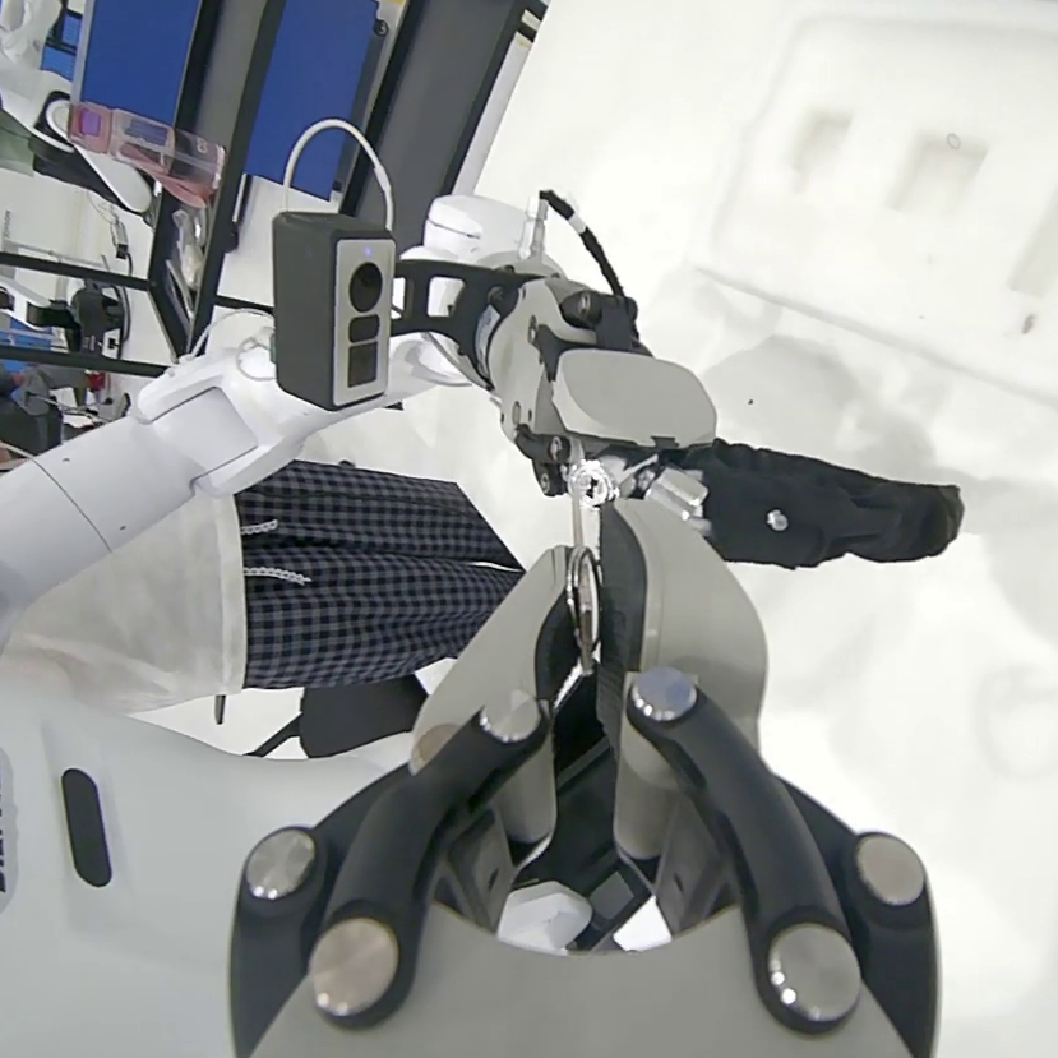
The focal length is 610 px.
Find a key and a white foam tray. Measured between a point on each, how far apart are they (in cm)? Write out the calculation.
Key: pixel (586, 615), depth ~ 11.9 cm
White foam tray: pixel (990, 178), depth ~ 36.2 cm
Offset in the image plane ~ 34.4 cm
Depth offset = 36.2 - 11.9 = 24.3 cm
Straight-line distance = sqrt(offset in the image plane**2 + depth offset**2) = sqrt(34.4**2 + 24.3**2) = 42.1 cm
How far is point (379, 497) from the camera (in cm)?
98.0
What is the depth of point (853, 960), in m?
0.06
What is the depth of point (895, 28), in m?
0.39
